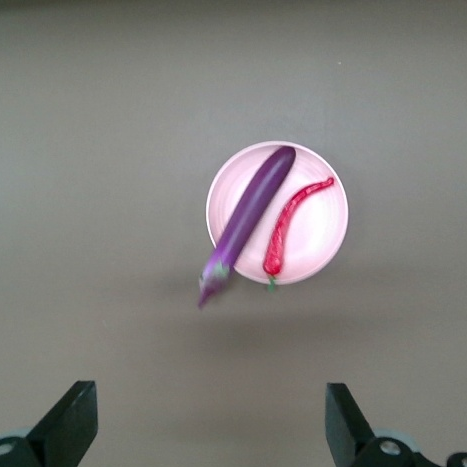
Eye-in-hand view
What is the two-direction offset between the gripper axis and the pink plate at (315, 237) in m? Answer: right by 0.121m, then up by 0.038m
if the hand moves 0.7m straight ahead, does it still fall short of the pink plate Answer: no
Compute the lateral displacement of the glossy red chili pepper from the center of the fingertips. [m] Answer: right by 0.059m
Along the approach direction, how far must the gripper still advance to reach the glossy red chili pepper in m? Answer: about 0.380m
